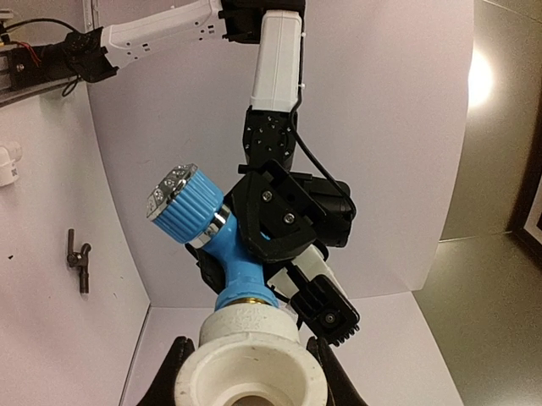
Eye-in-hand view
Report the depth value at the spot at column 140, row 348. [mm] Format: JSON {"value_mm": 768}
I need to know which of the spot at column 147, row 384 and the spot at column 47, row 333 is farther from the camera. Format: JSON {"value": "spot at column 147, row 384"}
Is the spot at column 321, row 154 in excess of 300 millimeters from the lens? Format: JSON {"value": true}
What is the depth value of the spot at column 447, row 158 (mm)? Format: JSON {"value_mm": 705}
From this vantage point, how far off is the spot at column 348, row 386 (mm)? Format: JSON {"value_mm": 66}
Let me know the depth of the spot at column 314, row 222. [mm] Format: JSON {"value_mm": 219}
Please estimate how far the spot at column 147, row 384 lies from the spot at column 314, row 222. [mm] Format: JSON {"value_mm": 762}
